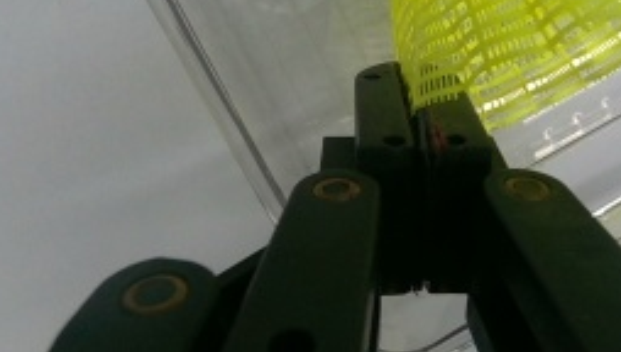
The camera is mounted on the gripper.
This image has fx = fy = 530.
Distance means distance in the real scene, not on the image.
direct distance the spot at pixel x=130, y=99–the spot at pixel x=348, y=179: 0.082 m
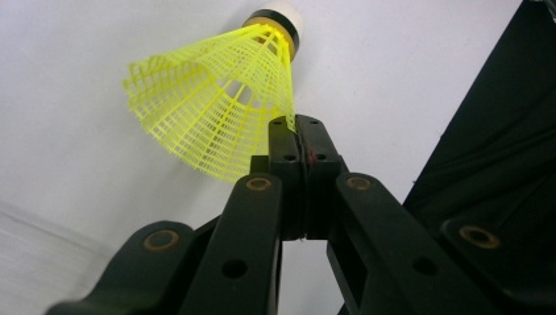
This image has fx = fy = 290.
direct distance the spot at pixel x=452, y=212–the spot at pixel x=443, y=58: 0.159 m
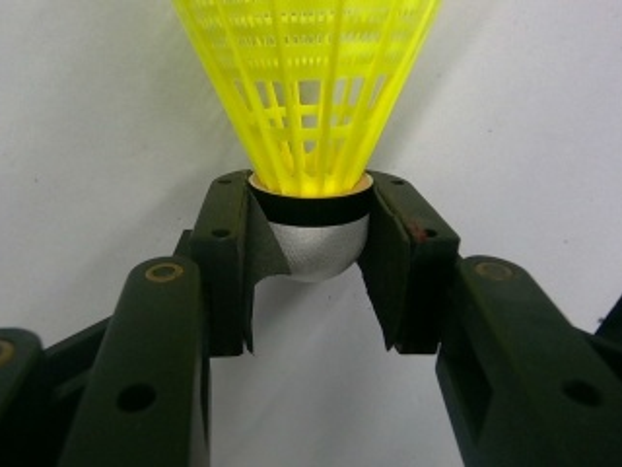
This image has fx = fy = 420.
direct distance the spot at pixel x=103, y=34–the spot at pixel x=413, y=294: 0.094 m
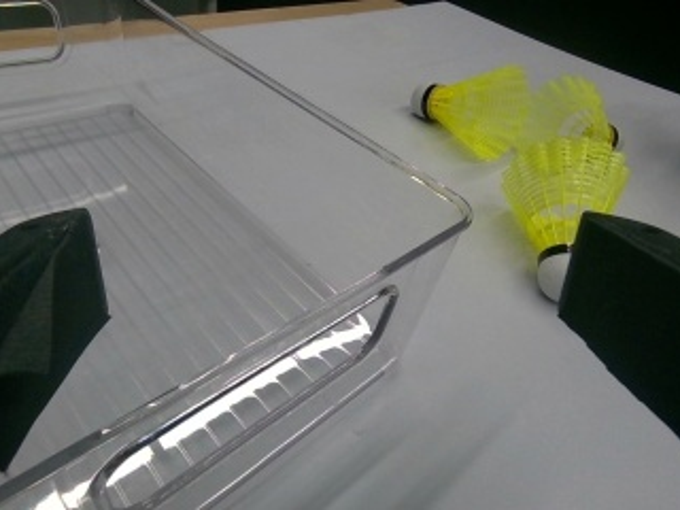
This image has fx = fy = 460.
direct distance the spot at pixel x=311, y=236–the spot at pixel x=75, y=202: 0.122 m
